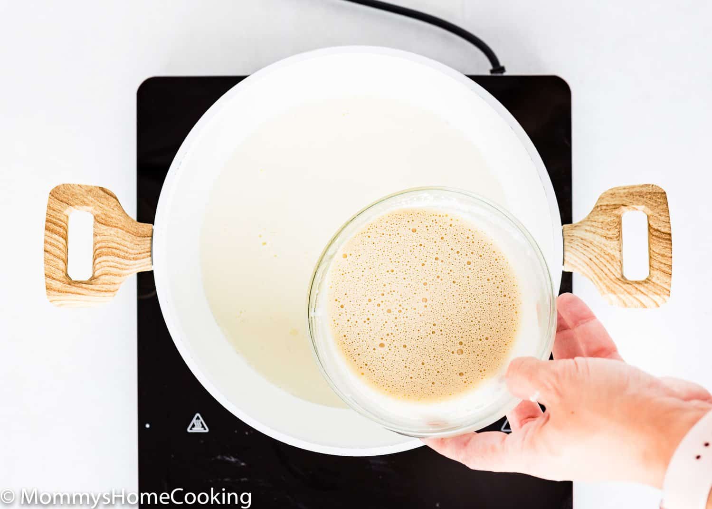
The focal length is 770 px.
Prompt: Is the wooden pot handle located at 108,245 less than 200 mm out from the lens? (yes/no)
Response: no

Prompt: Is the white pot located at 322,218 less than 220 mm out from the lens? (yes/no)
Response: no

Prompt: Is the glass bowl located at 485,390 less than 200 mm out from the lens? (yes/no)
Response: no

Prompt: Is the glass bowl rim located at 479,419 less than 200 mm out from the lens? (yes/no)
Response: no

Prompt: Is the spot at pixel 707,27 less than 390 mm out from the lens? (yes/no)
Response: no

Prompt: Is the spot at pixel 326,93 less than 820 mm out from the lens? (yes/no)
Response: yes

